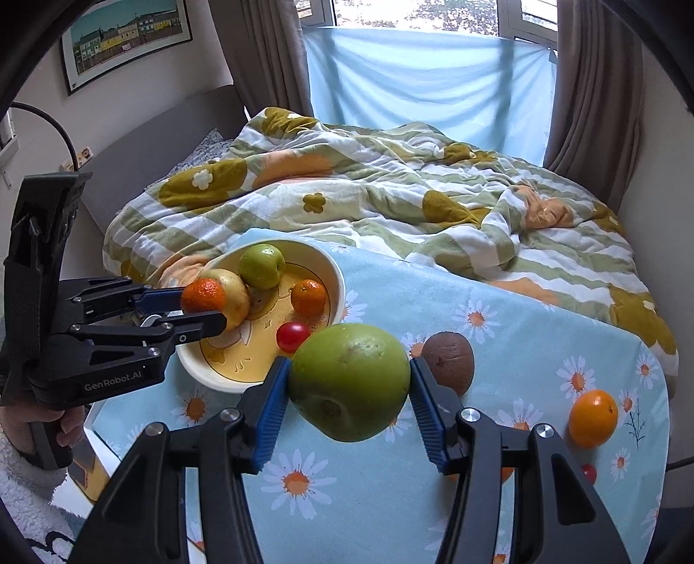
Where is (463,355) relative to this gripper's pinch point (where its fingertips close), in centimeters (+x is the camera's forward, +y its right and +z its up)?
(8.0, 9.8, -1.3)

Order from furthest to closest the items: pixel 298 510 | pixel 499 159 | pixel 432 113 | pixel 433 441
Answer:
pixel 432 113 → pixel 499 159 → pixel 298 510 → pixel 433 441

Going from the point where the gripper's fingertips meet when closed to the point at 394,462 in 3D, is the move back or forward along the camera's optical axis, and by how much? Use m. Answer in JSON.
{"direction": "forward", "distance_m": 0.062}

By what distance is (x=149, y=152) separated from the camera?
853 mm

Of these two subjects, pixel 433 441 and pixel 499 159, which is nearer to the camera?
pixel 433 441

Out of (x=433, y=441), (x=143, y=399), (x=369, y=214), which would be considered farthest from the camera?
(x=369, y=214)

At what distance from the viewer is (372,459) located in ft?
0.64

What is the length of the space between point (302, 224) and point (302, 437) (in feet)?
1.95

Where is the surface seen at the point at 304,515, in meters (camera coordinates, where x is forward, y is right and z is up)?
(0.167, -0.037, -0.184)

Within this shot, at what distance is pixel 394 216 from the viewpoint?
67.7cm

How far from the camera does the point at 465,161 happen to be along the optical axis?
857mm

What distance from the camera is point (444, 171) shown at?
0.85 meters

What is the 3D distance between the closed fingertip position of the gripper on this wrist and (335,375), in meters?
0.03

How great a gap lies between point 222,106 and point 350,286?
4.967 feet

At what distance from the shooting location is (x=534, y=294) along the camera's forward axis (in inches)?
17.38

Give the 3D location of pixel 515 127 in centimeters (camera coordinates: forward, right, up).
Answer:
(94.8, 85.3, 86.1)

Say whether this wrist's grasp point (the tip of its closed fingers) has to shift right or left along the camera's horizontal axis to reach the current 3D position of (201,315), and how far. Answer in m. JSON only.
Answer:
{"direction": "left", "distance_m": 0.097}

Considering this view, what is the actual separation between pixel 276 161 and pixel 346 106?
2.732ft

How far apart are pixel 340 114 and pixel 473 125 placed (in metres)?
0.76

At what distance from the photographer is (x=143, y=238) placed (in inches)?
27.52

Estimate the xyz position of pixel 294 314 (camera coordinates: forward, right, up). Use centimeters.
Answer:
(28.8, -5.8, -1.9)

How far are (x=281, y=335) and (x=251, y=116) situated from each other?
1.61 meters

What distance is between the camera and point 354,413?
0.318 feet

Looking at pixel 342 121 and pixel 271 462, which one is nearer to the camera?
pixel 271 462

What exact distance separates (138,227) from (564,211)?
1422mm

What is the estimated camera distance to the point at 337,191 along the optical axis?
2.312ft

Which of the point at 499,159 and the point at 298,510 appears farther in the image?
the point at 499,159
